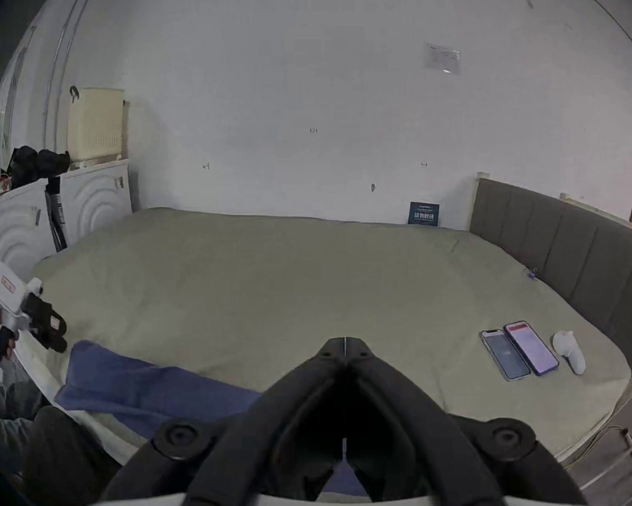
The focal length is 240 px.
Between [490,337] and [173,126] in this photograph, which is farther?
[173,126]

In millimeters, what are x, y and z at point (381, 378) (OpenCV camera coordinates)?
(22, 45, 75)

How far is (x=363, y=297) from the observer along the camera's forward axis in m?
0.580

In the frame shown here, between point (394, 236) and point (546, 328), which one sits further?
point (394, 236)

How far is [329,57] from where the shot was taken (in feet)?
3.106

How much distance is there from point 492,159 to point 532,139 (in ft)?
1.249

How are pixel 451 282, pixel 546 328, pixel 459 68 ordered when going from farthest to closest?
pixel 459 68 → pixel 451 282 → pixel 546 328

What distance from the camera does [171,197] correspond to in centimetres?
135.4

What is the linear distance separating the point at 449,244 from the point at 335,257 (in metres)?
0.523

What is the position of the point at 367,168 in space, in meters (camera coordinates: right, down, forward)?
(0.266, -0.447, 1.168)

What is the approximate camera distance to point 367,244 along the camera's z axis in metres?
0.914

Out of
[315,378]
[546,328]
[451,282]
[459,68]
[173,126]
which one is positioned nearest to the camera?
[315,378]

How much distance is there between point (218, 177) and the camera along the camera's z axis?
4.169 feet

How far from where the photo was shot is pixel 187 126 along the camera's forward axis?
3.823ft

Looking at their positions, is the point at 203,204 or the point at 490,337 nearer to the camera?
the point at 490,337

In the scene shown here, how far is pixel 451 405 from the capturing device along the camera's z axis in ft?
0.953

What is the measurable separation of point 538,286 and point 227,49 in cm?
182.2

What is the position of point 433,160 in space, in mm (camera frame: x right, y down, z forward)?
(628, -500, 1106)

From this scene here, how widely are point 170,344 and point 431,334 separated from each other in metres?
0.537

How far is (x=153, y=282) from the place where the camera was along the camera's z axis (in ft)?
1.910

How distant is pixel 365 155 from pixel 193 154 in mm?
1014

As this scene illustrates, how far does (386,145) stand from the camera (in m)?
1.109

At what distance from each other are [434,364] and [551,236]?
0.625 m
